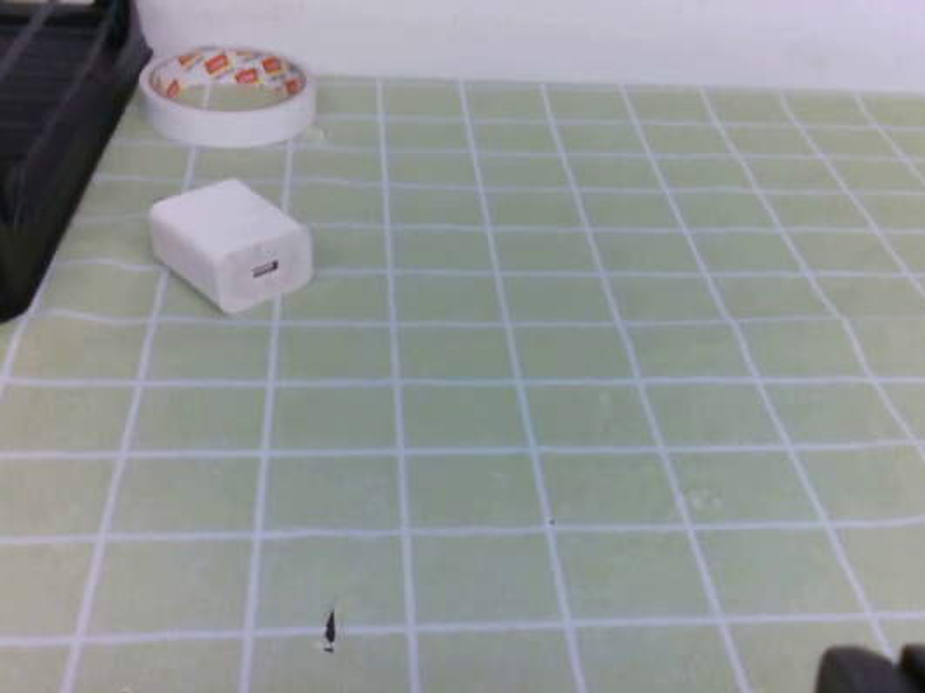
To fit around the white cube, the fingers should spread 6 cm.
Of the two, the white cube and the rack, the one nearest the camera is the white cube.
